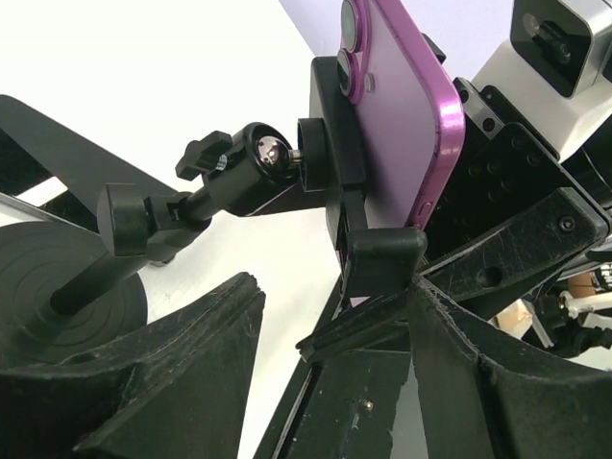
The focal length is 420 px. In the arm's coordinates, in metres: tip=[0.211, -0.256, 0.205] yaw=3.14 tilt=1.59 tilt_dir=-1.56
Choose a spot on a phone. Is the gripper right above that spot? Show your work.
Phone: at (21, 160)
Where the gripper would land: (83, 394)
Offset right in the picture: about -0.093 m
Offset up in the picture: about 0.118 m
Picture right, in the arm's axes = (cos(yaw), sin(yaw)) = (cos(3.14), sin(3.14)) = (-1.000, 0.002)
Picture up, in the arm's axes = (-sin(yaw), cos(yaw)) = (-0.002, -1.000)
Move = offset right * picture right + offset up * picture up = -0.093 * (-1.000, 0.002) + 0.118 * (-0.002, -1.000) = (0.093, -0.118) m
Target = tip + move = (0.211, -0.256) + (0.093, -0.118) = (0.304, -0.374) m
Distance to move = sqrt(0.093^2 + (-0.118)^2) = 0.150 m
Lined up (within 0.02 m)? 0.150 >= 0.02, so no
